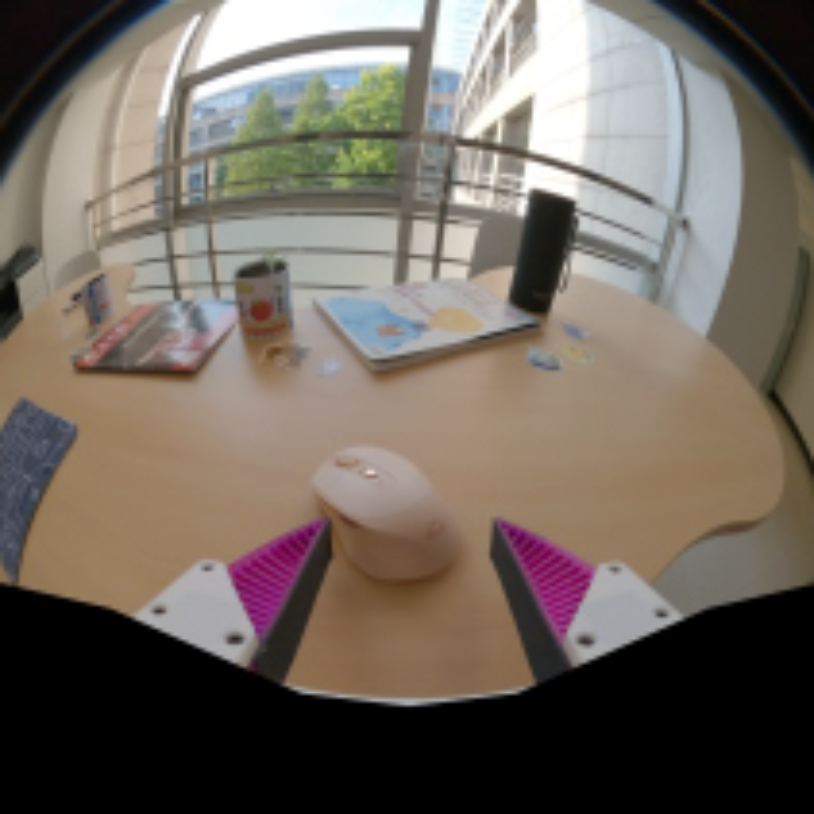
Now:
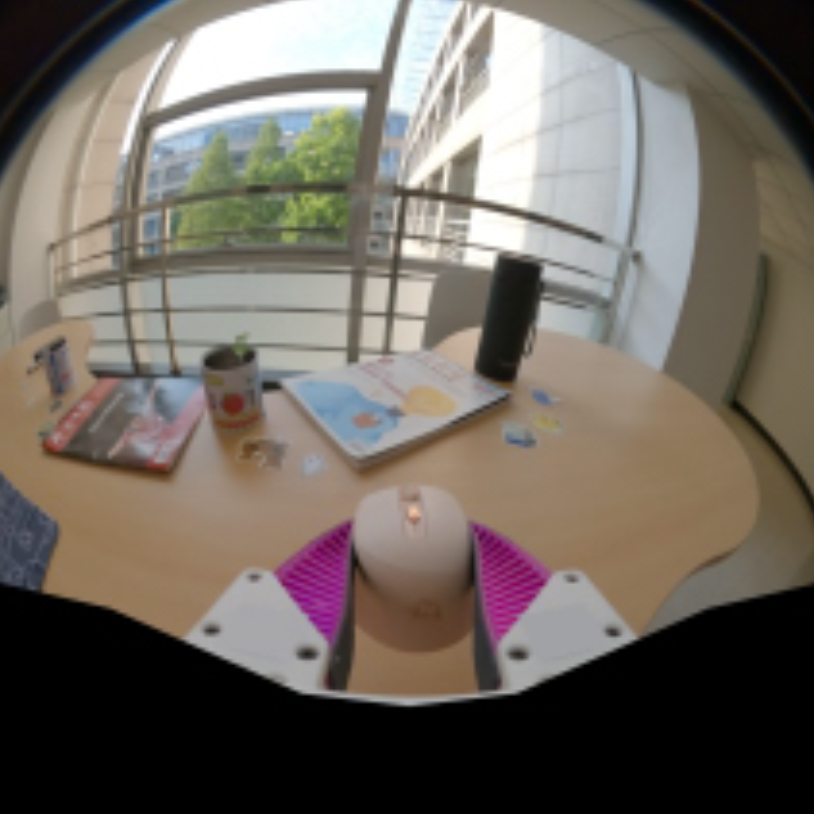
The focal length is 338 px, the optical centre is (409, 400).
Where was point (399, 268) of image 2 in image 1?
[446, 213]
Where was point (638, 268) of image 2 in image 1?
[686, 234]
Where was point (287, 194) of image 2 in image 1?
[337, 147]
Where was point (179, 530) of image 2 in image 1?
[193, 420]
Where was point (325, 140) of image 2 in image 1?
[375, 95]
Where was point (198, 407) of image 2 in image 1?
[230, 320]
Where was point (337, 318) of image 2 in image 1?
[384, 260]
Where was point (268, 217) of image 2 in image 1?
[318, 168]
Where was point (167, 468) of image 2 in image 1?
[193, 369]
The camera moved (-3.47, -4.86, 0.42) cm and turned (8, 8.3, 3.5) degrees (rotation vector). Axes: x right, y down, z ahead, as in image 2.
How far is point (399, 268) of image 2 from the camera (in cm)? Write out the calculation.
In image 1: (446, 213)
Lens distortion: too large to triangulate
Depth by eye ~ 158.8 cm
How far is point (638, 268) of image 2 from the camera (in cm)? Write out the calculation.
In image 1: (686, 234)
Lens distortion: too large to triangulate
Depth by eye ~ 155.7 cm
